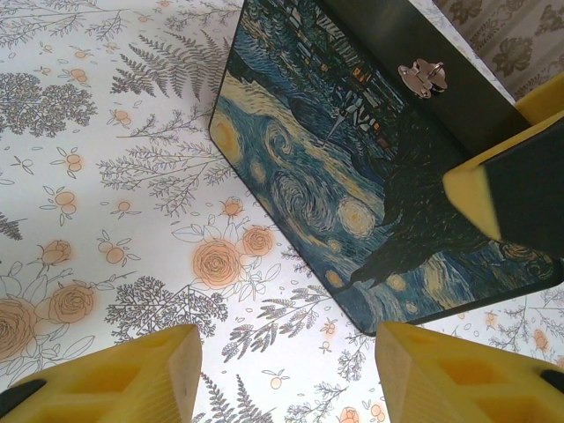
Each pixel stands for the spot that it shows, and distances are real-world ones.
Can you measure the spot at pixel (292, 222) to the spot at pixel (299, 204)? 1.0 inches
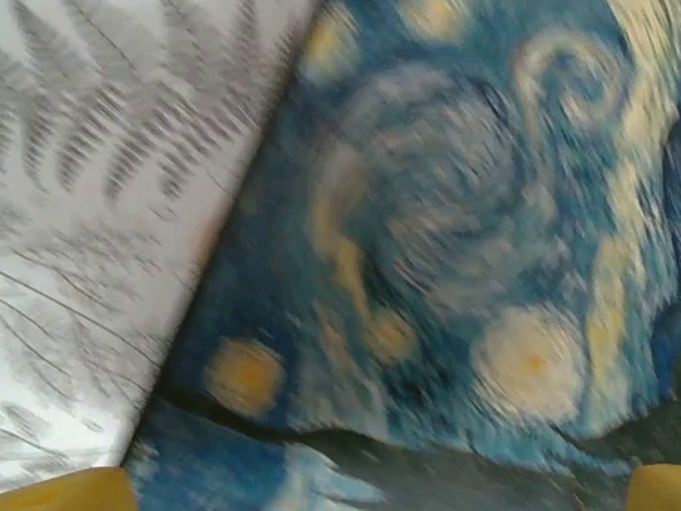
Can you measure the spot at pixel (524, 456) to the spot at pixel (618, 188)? 3.1 inches
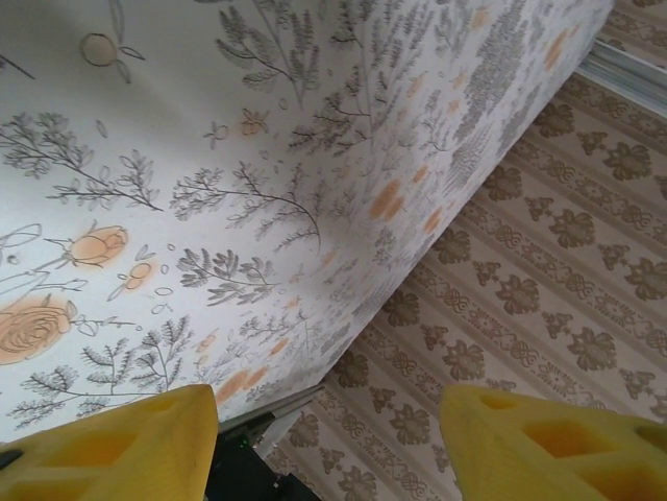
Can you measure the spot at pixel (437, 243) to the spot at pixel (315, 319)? 14.9 inches
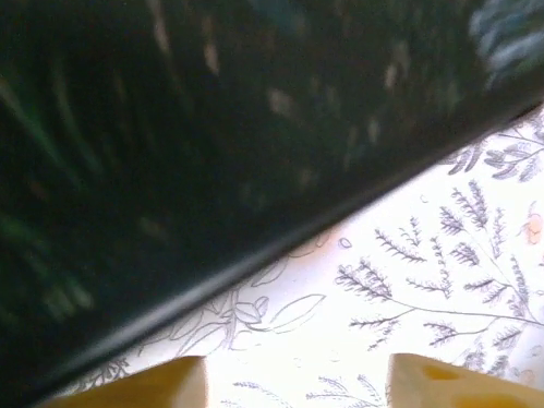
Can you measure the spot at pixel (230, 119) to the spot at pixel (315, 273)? 2.1 inches
